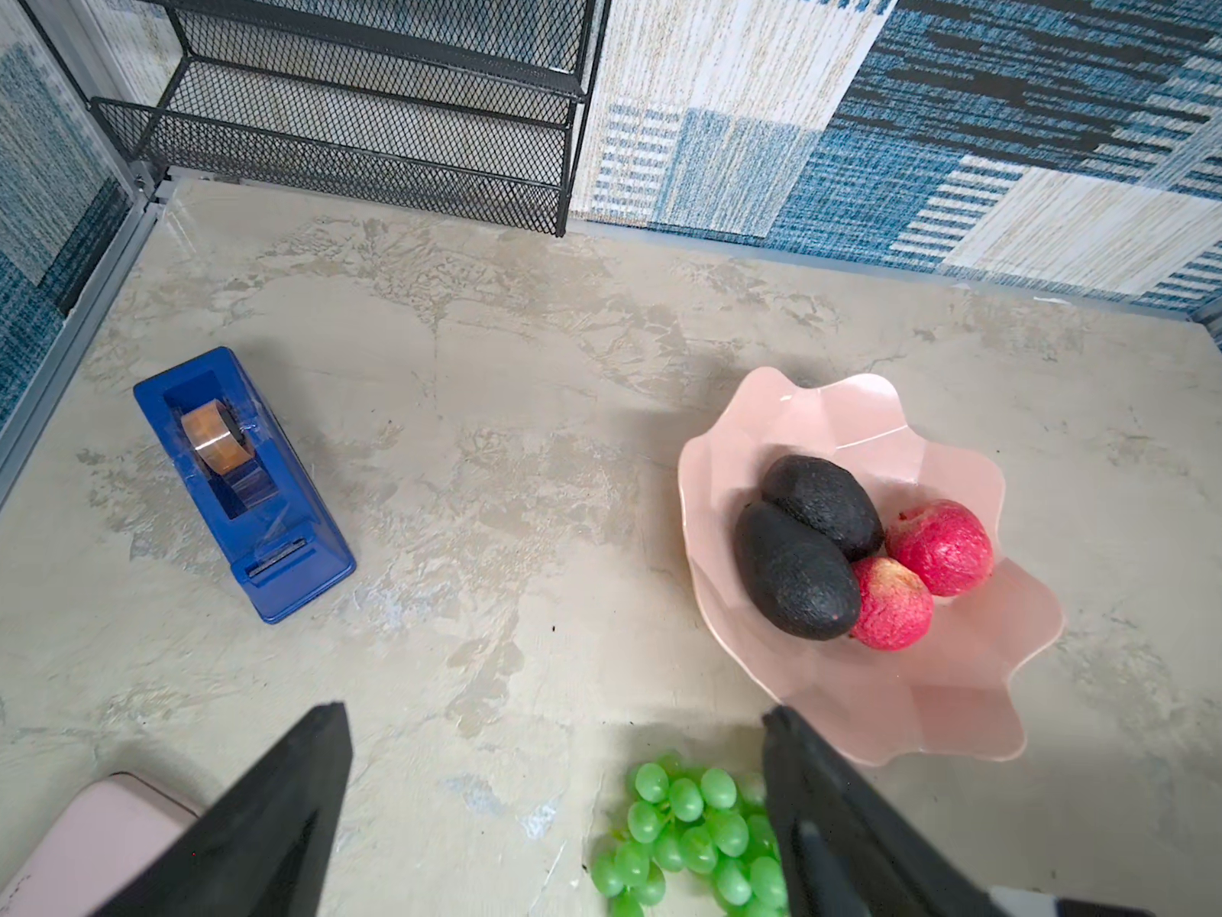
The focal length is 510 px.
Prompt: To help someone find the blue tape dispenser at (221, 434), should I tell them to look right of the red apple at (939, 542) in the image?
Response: No

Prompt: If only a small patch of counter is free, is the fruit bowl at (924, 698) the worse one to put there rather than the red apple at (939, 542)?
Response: Yes

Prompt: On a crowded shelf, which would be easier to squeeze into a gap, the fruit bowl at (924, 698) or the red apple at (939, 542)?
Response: The red apple

